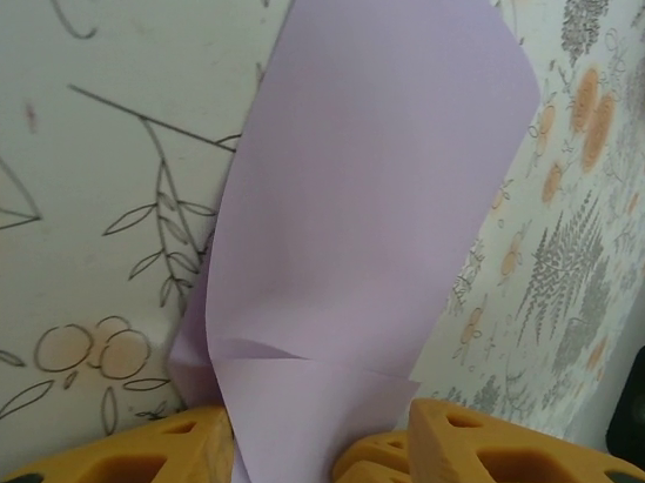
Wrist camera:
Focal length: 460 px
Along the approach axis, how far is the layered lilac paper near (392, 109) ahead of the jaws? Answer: 1.7 inches.
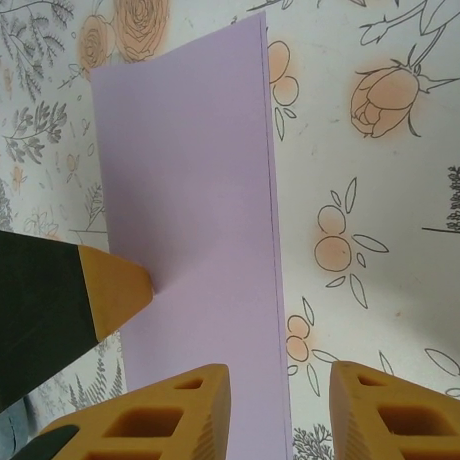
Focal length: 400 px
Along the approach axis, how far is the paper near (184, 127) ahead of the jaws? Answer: 3.4 inches.
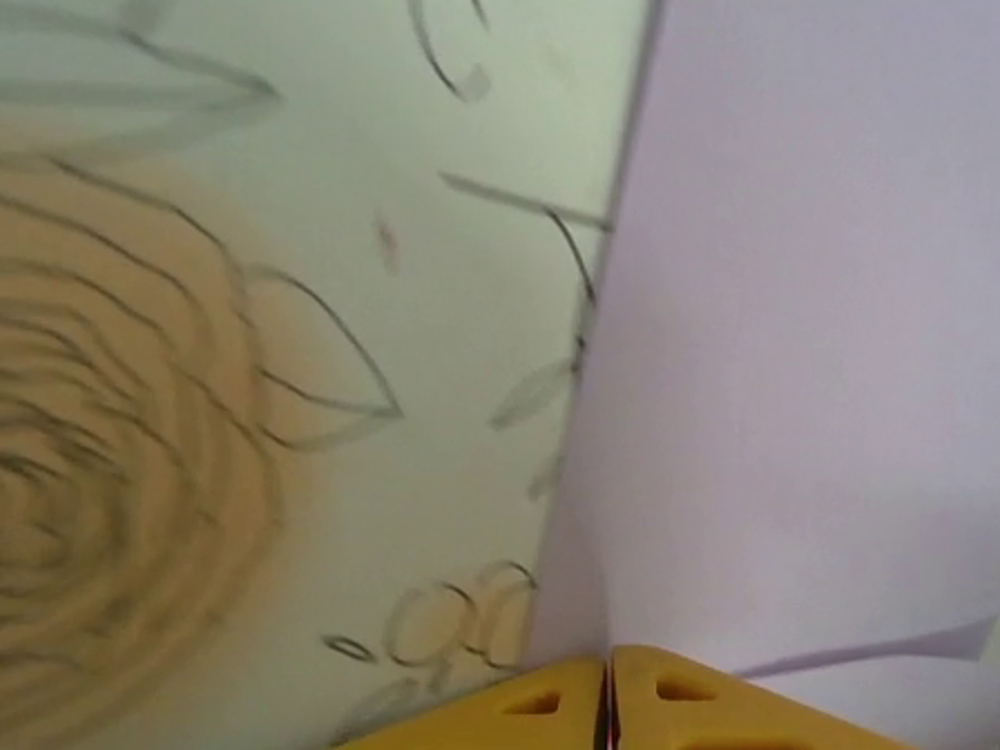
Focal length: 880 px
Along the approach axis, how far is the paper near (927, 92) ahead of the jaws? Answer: 1.3 inches.
